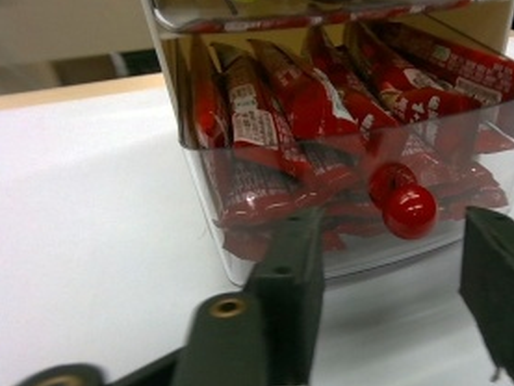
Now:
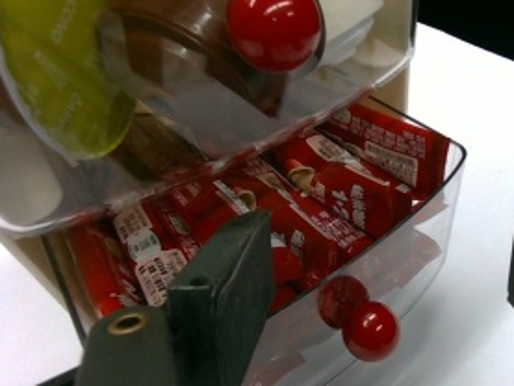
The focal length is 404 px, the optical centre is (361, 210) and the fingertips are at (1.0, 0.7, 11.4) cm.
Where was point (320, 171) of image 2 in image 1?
[407, 92]
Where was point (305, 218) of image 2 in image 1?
[382, 114]
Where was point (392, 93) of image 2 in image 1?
[492, 35]
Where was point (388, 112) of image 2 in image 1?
[485, 51]
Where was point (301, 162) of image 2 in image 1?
[393, 85]
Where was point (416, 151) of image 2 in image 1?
[502, 84]
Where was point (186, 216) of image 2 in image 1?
[284, 96]
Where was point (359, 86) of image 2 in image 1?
out of view
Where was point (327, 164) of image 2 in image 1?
[416, 89]
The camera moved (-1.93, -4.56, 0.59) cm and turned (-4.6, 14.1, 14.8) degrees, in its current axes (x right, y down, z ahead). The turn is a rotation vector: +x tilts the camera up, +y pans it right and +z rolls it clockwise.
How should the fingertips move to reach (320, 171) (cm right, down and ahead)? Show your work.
In image 1: (407, 92)
Lens distortion: small
Corrected for the turn = (407, 92) rotated by (4.6, -14.1, -14.8) degrees = (271, 59)
Parallax in y = 59 - 171 = -112 px
Pixels from centre = 59 - 210 = -151 px
Depth = (focal length * move down - pixels from centre * move ahead) / parallax = (404 * (-4.56) - (-151) * 0.59) / (-112) = (-1842.24 - (-89.09)) / (-112) = -1753.15 / (-112) = 15.7 cm
Right of the camera = (x - centre x) * depth / focal length = (320 - 361) * 15.7 / 404 = -1.6 cm
Down from the camera = (y - centre y) * depth / focal length = (171 - 210) * 15.7 / 404 = -1.5 cm
From the fingertips = (right, down, depth) - fingertips = (-1.6, -1.5, 15.7) - (1.0, 0.7, 11.4) = (-2.6, -2.2, 4.3) cm
If I closed now, would that point be between the fingertips? no
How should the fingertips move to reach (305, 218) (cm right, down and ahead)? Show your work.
In image 1: (382, 114)
Lens distortion: small
Corrected for the turn = (382, 114) rotated by (4.6, -14.1, -14.8) degrees = (251, 87)
Parallax in y = 87 - 218 = -131 px
Pixels from centre = 87 - 210 = -123 px
Depth = (focal length * move down - pixels from centre * move ahead) / parallax = (404 * (-4.56) - (-123) * 0.59) / (-131) = (-1842.24 - (-72.57)) / (-131) = -1769.67 / (-131) = 13.5 cm
Right of the camera = (x - centre x) * depth / focal length = (305 - 361) * 13.5 / 404 = -1.9 cm
Down from the camera = (y - centre y) * depth / focal length = (218 - 210) * 13.5 / 404 = 0.3 cm
From the fingertips = (right, down, depth) - fingertips = (-1.9, 0.3, 13.5) - (1.0, 0.7, 11.4) = (-2.9, -0.4, 2.1) cm
If I closed now, would that point be between the fingertips? no
